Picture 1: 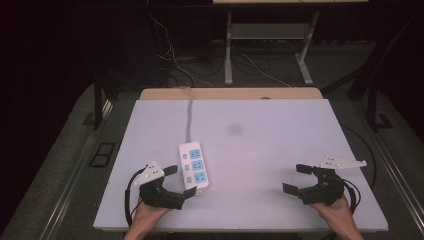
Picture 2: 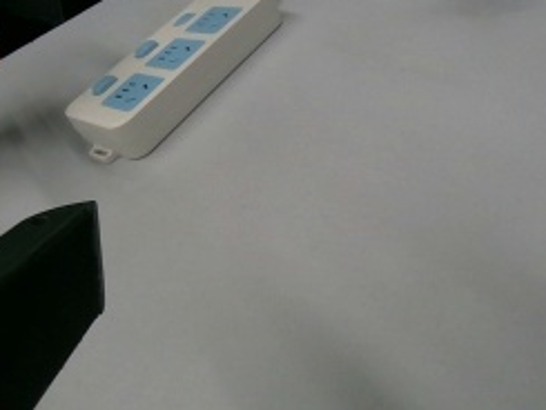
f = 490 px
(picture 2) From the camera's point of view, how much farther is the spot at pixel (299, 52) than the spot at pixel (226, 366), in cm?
Approx. 13.3 cm.
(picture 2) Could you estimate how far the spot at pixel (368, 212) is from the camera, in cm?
Approx. 21.7 cm.
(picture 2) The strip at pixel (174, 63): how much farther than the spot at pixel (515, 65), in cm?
Approx. 7.1 cm.
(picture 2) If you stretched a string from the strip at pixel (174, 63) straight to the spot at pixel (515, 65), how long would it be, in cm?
Approx. 20.4 cm.
